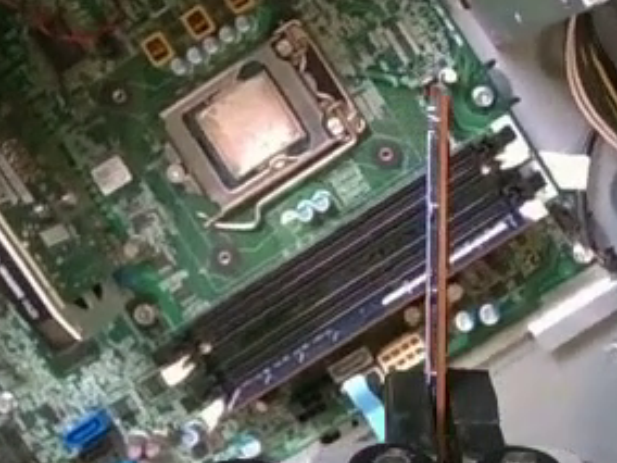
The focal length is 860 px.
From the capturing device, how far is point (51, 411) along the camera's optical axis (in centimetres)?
35.9

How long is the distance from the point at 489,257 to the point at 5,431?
20.3 centimetres

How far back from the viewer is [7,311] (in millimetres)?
352

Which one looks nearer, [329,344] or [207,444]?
[329,344]

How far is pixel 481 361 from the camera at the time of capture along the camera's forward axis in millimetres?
353

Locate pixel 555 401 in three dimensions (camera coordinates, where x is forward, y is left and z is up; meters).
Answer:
(0.359, -0.103, -0.070)

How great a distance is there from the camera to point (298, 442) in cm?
35.2

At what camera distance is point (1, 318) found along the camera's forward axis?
35.4 centimetres

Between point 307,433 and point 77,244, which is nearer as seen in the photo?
point 77,244

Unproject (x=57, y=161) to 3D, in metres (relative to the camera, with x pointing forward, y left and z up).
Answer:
(0.332, 0.095, 0.027)

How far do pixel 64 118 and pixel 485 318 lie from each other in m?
0.181

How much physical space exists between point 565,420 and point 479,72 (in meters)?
0.150

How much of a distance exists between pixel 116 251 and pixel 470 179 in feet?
0.450

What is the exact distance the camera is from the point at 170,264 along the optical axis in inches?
13.60

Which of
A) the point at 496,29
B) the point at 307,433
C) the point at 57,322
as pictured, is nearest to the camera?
the point at 57,322

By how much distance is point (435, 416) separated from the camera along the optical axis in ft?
0.488

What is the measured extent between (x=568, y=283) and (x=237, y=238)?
0.133 m

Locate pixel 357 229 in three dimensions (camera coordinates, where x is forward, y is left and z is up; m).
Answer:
(0.332, -0.019, 0.001)

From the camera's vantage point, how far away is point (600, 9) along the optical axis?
325mm

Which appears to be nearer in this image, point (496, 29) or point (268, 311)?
point (496, 29)

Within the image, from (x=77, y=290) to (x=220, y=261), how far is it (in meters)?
0.070

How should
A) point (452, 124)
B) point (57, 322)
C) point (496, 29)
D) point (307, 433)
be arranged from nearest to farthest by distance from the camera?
point (57, 322)
point (496, 29)
point (452, 124)
point (307, 433)

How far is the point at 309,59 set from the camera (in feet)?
1.067
